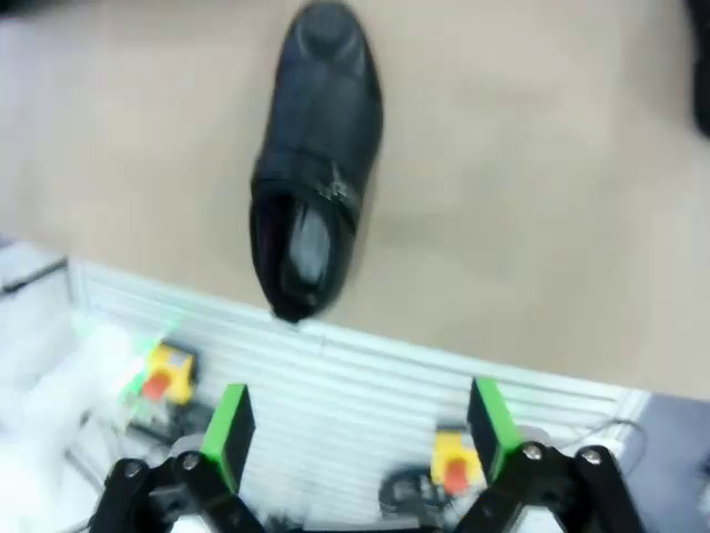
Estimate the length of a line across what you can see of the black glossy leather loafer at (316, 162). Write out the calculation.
Physical span ≈ 8.5 cm
Endpoints: (262, 150), (368, 174)
Span in the image = √((368 - 262)² + (174 - 150)²) = 109 px
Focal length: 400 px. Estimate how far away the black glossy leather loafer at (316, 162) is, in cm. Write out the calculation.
Depth = focal length × physical span / span in the image = 400 × 8.5 / 109 = 31.2 cm
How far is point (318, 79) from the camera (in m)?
0.28
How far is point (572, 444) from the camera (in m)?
0.55
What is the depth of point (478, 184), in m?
0.33
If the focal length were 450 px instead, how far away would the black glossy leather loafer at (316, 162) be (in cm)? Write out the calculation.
Depth = focal length × physical span / span in the image = 450 × 8.5 / 109 = 35.1 cm
